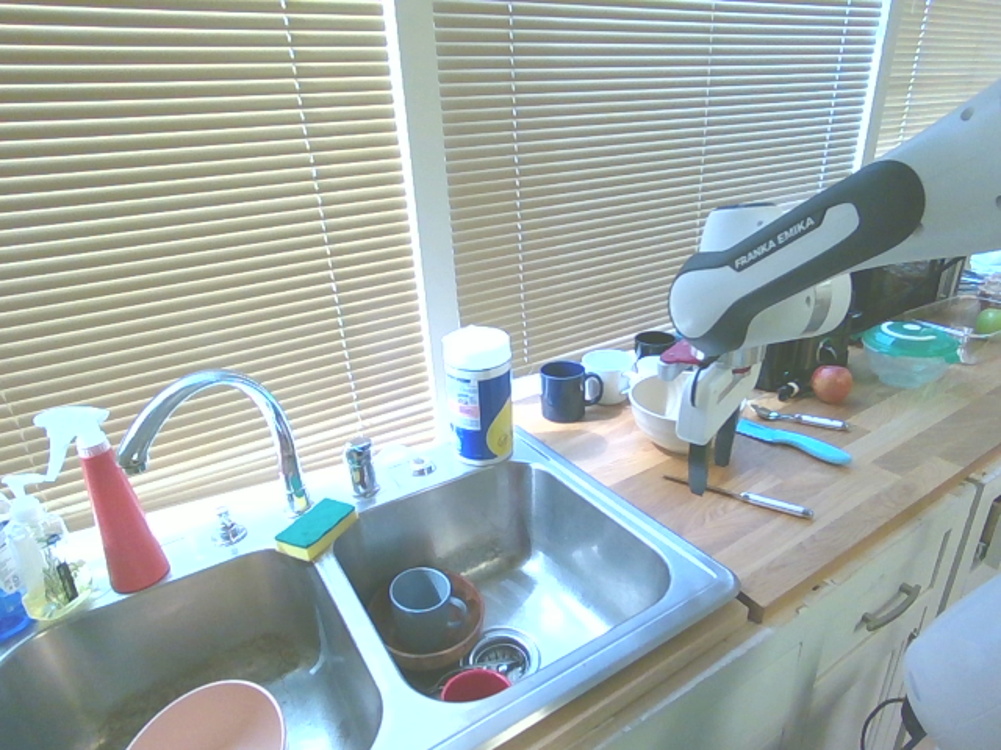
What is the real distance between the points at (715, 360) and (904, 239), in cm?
28.8
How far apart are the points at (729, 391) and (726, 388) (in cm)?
0.9
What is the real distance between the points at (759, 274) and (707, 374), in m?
0.196
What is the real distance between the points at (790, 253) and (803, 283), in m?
0.026
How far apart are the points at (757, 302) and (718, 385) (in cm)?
18.0
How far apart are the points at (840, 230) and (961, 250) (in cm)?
7.8
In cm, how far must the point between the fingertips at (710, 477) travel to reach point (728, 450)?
4.7
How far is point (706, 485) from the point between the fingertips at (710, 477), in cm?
5.4
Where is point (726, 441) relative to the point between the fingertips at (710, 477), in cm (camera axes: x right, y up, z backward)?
2.5, 4.6, -1.3
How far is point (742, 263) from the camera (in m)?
0.533
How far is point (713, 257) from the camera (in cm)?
56.9
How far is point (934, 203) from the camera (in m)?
0.412
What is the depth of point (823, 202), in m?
0.462
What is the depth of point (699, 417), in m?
0.687
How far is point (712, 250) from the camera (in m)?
0.678
